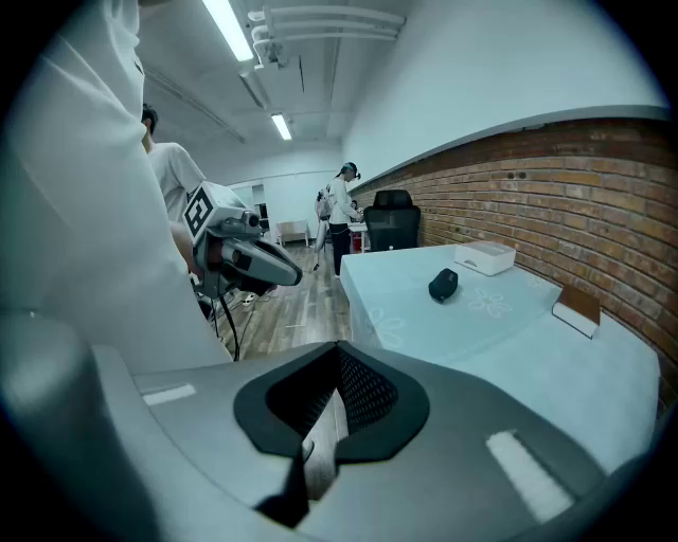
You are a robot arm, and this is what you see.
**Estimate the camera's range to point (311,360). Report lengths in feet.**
About 0.3 feet.

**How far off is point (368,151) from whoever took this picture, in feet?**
About 7.4 feet.

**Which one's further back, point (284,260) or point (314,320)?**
Point (314,320).

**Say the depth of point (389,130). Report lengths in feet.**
About 4.8 feet.

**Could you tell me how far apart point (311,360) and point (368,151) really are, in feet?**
About 9.6 feet.

